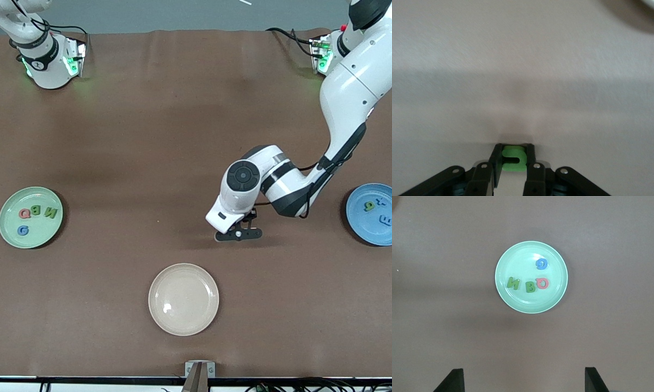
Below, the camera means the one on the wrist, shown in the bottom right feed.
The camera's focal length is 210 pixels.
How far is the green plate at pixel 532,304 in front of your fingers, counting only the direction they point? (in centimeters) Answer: roughly 42.4 centimeters
